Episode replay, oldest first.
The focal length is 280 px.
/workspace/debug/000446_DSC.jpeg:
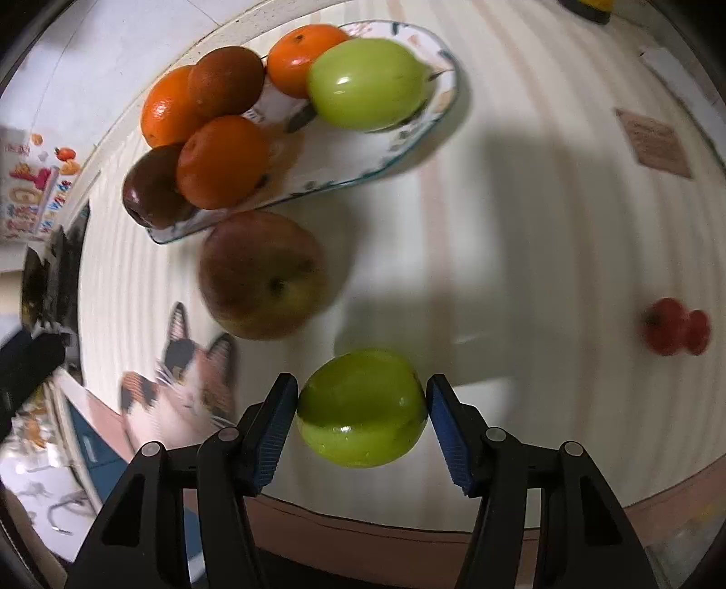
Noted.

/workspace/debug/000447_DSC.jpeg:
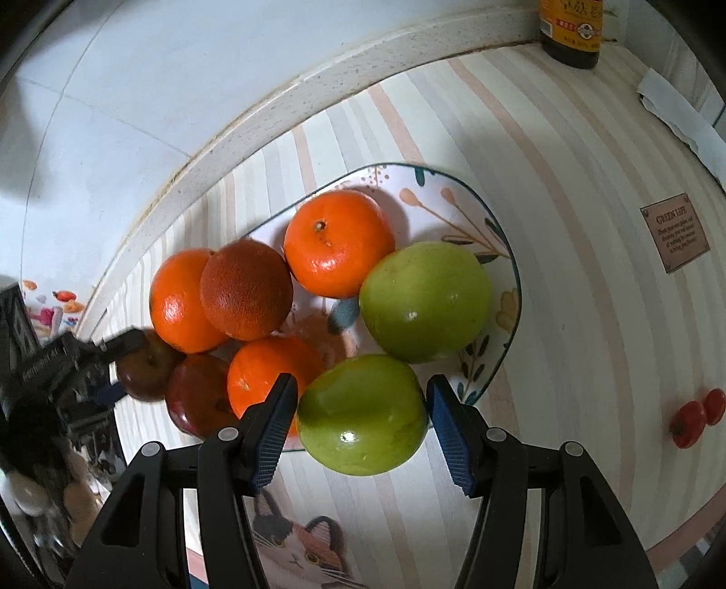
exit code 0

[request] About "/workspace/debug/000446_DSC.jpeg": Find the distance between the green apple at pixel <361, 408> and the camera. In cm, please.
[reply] 9.6
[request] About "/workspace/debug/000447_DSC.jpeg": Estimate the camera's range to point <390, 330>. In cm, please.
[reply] 11.5
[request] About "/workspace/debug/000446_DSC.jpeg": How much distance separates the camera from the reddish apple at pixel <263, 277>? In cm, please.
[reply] 10.9
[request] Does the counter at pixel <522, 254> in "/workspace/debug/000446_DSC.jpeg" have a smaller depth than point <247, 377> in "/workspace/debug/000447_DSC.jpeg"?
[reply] Yes
